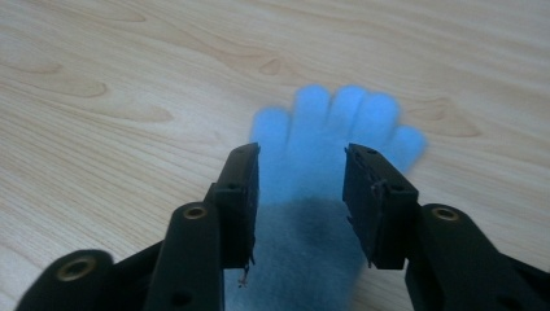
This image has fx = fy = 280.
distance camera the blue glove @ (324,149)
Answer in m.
It's 0.140 m away.
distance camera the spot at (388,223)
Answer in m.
It's 0.073 m away.
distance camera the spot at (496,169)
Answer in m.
It's 0.141 m away.
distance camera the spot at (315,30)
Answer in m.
It's 0.187 m away.
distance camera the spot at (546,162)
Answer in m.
It's 0.141 m away.
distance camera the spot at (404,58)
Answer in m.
It's 0.173 m away.
